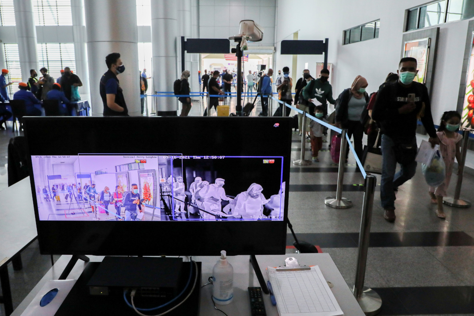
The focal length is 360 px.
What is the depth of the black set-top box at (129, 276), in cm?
133.1
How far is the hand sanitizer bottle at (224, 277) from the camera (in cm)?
134.3
